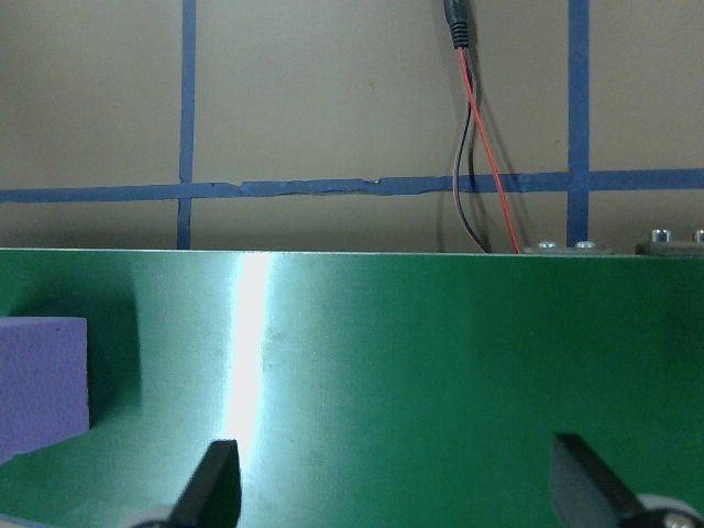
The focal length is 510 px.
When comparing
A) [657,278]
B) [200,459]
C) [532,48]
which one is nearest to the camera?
[657,278]

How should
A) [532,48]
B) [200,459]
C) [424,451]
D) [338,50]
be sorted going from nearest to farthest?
[424,451] → [200,459] → [532,48] → [338,50]

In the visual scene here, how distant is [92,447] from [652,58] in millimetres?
348

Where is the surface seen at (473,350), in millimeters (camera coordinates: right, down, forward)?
(48, 36, 211)

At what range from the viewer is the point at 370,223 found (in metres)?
0.295

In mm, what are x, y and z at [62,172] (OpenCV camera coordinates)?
(-212, -66, 366)

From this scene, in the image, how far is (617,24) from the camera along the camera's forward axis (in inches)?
10.10

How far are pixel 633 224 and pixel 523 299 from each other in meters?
0.092

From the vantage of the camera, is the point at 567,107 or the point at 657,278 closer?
the point at 657,278

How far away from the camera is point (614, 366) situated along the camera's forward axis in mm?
195

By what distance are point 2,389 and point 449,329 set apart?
0.204 meters

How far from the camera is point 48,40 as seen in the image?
1.218 feet

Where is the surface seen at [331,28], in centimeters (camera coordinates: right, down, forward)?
(-1.5, -14.1, 30.4)

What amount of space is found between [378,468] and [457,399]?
0.046 m

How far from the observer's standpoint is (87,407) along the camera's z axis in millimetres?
266

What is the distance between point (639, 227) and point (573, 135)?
2.23 inches

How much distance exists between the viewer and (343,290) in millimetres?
228

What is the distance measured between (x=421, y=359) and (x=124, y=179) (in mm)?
249

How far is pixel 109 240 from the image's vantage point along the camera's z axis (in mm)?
352

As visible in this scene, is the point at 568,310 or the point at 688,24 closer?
the point at 568,310

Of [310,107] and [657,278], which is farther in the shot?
[310,107]

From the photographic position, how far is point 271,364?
9.37 inches

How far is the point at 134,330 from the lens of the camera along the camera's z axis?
10.30 inches
